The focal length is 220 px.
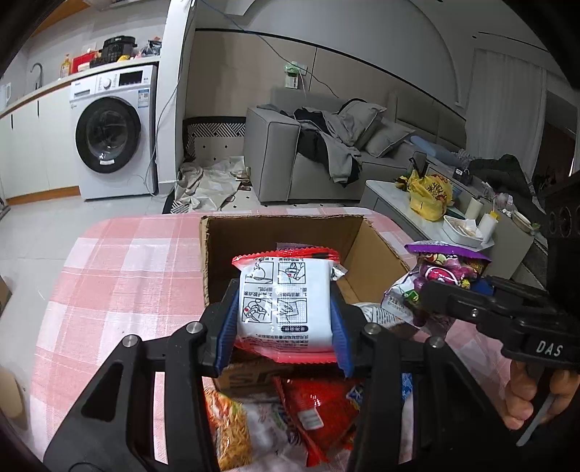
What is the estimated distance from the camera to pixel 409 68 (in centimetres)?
218.9

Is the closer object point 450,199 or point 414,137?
point 450,199

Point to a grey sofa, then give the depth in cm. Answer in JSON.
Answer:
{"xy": [282, 155], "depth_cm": 125.3}

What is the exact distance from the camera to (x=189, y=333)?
6.7cm

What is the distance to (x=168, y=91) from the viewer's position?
111.3cm

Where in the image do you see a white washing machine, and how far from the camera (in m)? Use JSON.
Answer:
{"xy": [115, 133], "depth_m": 1.230}

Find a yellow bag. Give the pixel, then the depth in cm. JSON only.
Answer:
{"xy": [429, 196], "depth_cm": 99.1}

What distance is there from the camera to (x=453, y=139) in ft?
9.988

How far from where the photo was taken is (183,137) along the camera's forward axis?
2046mm

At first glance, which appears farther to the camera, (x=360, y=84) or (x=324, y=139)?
(x=360, y=84)

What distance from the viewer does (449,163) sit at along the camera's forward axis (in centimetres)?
239.3

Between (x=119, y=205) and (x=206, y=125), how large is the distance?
1.217 m

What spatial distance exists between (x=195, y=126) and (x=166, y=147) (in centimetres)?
86.1

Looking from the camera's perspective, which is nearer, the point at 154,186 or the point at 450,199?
the point at 450,199

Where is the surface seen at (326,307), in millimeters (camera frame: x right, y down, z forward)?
(19, 36, 96)

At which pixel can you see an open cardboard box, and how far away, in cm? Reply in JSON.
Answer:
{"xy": [366, 250], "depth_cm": 33.0}

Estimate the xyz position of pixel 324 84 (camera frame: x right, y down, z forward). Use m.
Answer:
(0.446, -1.651, 2.158)

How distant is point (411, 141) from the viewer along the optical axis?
97.93 inches

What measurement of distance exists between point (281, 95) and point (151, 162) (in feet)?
4.748

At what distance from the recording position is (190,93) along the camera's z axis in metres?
1.846

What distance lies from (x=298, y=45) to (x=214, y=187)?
1.838 metres
